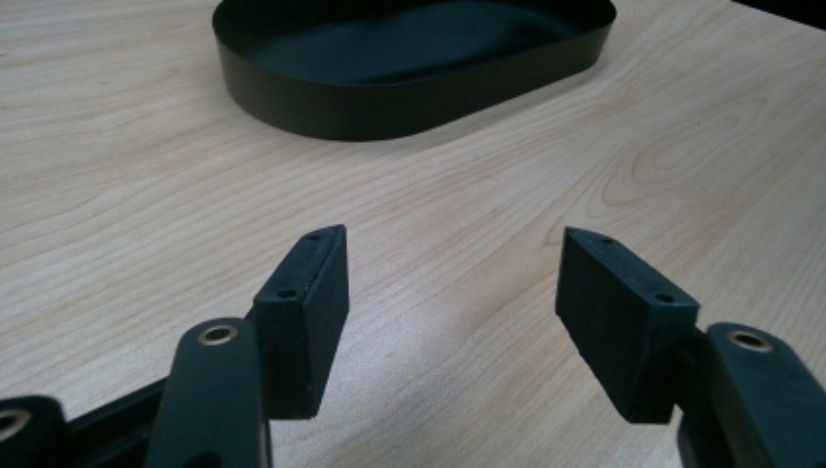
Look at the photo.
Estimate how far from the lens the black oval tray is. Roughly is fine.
~264 mm

